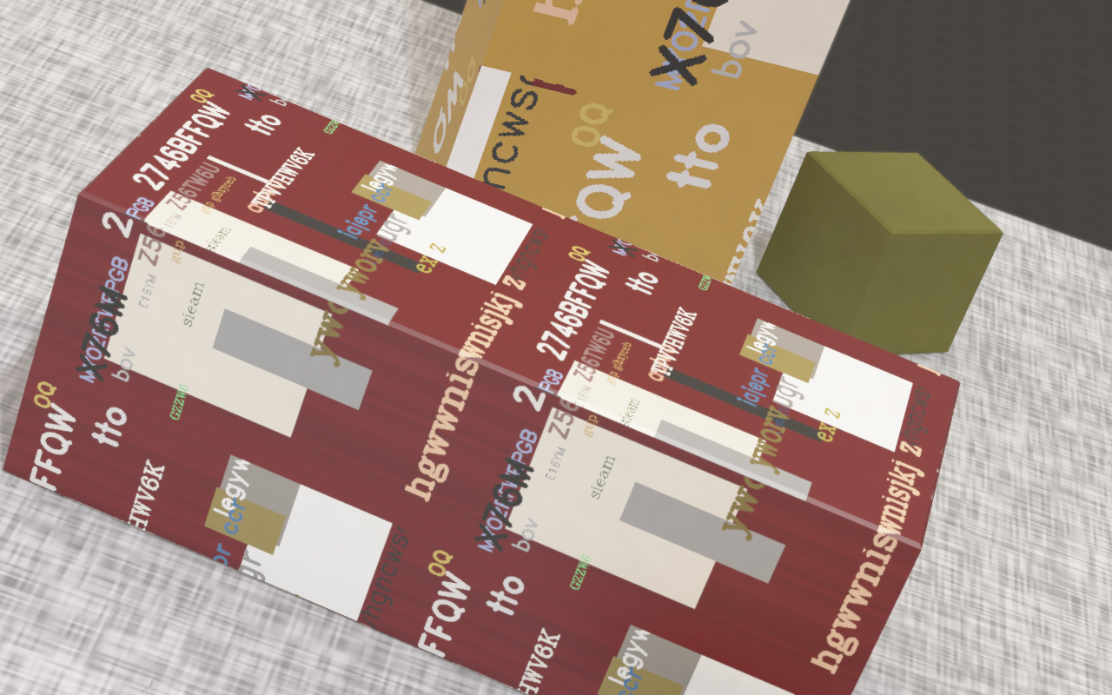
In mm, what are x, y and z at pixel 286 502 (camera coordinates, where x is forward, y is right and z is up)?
(586, -57, -33)

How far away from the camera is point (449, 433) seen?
0.569 meters

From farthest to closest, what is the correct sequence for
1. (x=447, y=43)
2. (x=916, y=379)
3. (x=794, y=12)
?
(x=447, y=43) → (x=794, y=12) → (x=916, y=379)

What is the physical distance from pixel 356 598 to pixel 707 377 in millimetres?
89

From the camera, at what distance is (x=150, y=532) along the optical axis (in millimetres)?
598

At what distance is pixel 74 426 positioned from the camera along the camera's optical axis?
0.590 meters

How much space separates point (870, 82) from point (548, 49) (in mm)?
1923

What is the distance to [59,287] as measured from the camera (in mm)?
576

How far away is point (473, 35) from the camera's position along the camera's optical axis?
0.747m

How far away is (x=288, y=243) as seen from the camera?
57.5 cm

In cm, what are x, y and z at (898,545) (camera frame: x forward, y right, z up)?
(55.6, 6.9, -4.0)

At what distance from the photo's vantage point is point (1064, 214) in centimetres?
250.9

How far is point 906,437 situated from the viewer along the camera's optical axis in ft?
1.940

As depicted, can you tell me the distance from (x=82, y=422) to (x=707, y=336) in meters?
0.136

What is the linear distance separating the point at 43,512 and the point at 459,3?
6.244ft

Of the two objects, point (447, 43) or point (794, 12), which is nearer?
point (794, 12)

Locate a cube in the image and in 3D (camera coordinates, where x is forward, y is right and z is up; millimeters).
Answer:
(879, 249), at (755, 89, 27)

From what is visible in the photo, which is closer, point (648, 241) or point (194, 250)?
point (194, 250)
